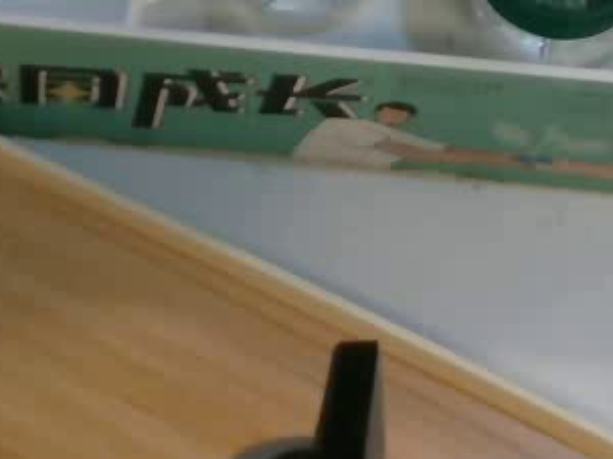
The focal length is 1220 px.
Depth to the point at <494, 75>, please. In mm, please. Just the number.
348
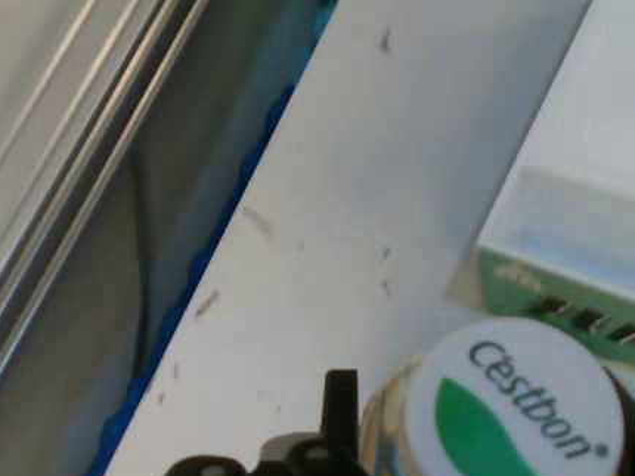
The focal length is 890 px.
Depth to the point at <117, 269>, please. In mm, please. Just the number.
670
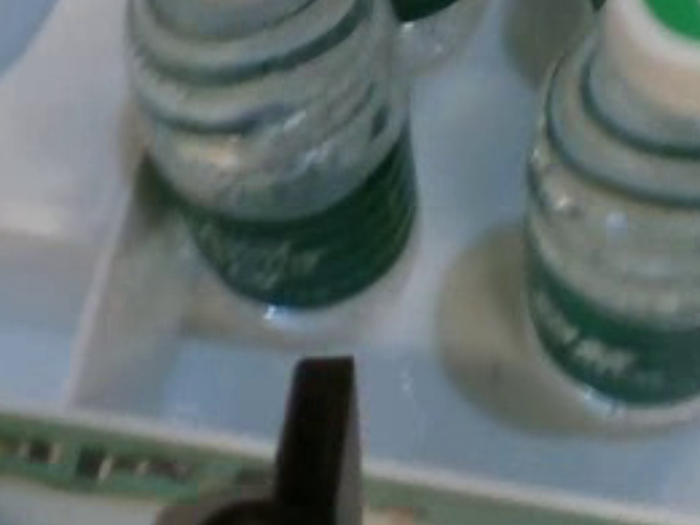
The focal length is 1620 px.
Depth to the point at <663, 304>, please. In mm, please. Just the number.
334
